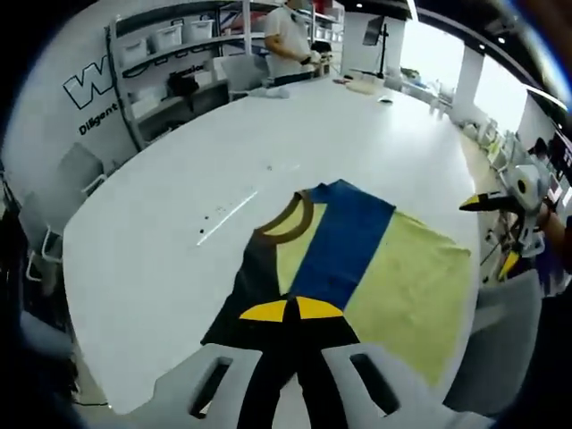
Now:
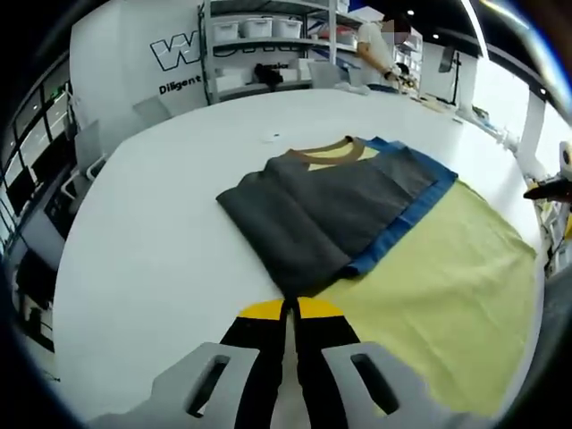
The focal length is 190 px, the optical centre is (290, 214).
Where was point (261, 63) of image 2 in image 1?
[175, 72]
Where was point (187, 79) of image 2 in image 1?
[104, 111]
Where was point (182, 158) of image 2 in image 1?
[134, 279]
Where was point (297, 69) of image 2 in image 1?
[212, 70]
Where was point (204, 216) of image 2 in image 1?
[188, 350]
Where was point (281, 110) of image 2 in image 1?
[197, 168]
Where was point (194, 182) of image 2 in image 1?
[161, 315]
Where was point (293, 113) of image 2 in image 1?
[209, 173]
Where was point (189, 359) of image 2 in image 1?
on the gripper
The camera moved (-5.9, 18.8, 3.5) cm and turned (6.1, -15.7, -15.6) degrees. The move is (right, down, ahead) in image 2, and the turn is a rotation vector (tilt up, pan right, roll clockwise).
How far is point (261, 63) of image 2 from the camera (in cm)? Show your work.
Match in image 1: (175, 72)
Lens distortion: too large to triangulate
Depth by eye: about 194.4 cm
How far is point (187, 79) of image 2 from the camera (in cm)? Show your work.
Match in image 1: (104, 111)
Lens distortion: too large to triangulate
Depth by eye: about 159.4 cm
